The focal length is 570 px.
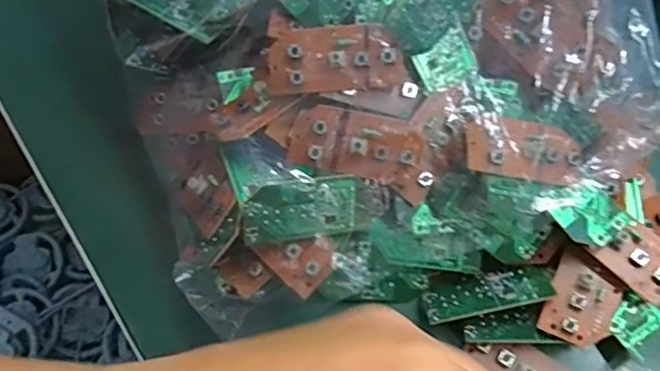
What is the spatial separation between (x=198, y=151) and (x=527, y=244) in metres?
0.17

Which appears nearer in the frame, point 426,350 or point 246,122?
point 426,350

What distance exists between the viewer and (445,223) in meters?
0.27

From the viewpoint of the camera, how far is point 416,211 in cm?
27.0

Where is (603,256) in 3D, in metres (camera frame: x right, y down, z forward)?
(0.129, 0.033, 0.266)

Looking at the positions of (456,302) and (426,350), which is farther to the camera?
(456,302)

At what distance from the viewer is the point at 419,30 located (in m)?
0.26

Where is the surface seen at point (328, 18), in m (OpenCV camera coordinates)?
(-0.001, -0.081, 0.273)

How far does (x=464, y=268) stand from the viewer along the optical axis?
10.94 inches

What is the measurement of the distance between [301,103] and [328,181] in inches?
1.57

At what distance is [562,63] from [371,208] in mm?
111

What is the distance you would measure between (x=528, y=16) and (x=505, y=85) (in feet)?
0.11

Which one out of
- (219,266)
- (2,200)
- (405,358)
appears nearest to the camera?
(405,358)

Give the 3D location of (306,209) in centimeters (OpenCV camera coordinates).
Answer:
(-1.1, 1.1, 25.9)

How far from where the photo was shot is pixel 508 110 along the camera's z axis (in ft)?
0.89

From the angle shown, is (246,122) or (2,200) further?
(2,200)

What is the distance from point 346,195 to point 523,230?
89 mm

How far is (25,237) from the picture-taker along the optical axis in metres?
0.82

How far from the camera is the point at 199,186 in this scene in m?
0.28

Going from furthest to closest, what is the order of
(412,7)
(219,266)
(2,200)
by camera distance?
(2,200)
(219,266)
(412,7)

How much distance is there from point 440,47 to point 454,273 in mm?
112

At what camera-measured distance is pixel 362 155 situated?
25.8 centimetres

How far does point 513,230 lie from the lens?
27.4 centimetres
